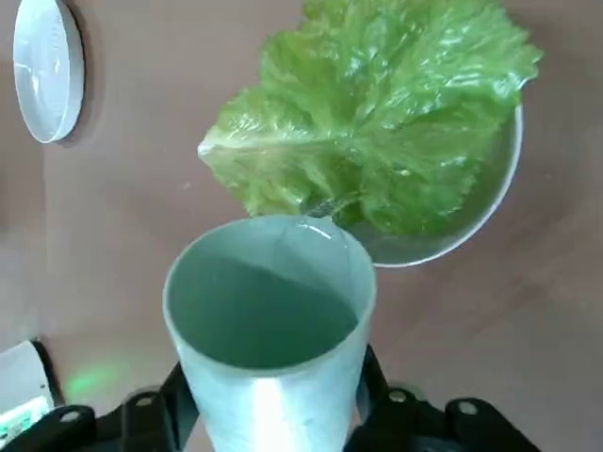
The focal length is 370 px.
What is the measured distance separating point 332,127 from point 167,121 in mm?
226

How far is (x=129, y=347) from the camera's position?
44.3 cm

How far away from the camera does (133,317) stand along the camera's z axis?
1.404 feet

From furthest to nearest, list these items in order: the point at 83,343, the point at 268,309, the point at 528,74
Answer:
the point at 83,343 → the point at 268,309 → the point at 528,74

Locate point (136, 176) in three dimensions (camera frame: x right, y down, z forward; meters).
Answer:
(-0.176, -0.054, 0.384)

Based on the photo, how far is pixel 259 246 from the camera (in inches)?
5.84

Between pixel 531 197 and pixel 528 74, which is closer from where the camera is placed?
pixel 528 74

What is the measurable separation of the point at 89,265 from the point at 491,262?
48.0 centimetres

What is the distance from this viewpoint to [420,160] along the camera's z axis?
156mm

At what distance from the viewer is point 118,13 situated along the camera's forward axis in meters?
0.368

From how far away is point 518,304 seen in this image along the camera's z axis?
187 mm

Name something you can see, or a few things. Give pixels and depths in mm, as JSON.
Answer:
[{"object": "green cup", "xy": [270, 320], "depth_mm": 162}, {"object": "smaller grey dish", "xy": [476, 214], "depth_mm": 149}]

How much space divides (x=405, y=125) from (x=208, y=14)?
0.723ft

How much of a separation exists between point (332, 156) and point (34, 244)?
24.30 inches

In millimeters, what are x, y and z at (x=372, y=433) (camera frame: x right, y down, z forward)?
(16, 46, 82)

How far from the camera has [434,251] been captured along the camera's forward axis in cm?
16.0

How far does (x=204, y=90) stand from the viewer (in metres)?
0.305
